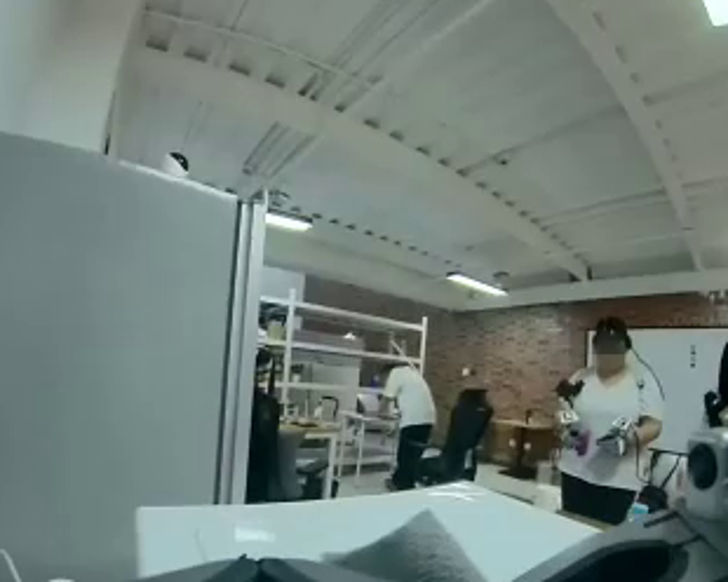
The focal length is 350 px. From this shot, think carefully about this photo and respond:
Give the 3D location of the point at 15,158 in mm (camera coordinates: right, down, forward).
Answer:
(-600, -293, 457)

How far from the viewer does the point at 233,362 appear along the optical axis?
2.306 feet

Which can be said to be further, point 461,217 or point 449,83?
point 461,217

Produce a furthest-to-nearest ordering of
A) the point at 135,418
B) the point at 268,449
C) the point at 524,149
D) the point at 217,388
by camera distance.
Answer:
1. the point at 524,149
2. the point at 268,449
3. the point at 217,388
4. the point at 135,418

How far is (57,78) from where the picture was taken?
111.0 cm

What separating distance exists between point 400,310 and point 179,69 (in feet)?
15.621

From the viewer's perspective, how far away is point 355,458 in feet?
14.201

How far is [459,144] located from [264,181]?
2086 mm

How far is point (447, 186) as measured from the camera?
151.55 inches

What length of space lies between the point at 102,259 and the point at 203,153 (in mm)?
3400

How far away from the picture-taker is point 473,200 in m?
4.111

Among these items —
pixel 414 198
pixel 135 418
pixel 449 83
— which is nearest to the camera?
pixel 135 418

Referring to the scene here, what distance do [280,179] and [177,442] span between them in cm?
375.6

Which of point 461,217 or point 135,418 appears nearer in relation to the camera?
point 135,418

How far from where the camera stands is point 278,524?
28.3 centimetres

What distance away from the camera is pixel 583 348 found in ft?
17.963

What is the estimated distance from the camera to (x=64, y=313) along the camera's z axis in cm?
48.6

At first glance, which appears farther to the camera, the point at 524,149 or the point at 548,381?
the point at 548,381

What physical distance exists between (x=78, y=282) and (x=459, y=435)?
343.4 centimetres

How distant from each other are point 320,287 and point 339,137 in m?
2.654

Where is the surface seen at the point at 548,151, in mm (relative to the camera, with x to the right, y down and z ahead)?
(1737, -1330, 3365)

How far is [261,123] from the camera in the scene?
3.049m

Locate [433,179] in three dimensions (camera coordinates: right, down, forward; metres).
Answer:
(0.704, -1.115, 3.723)
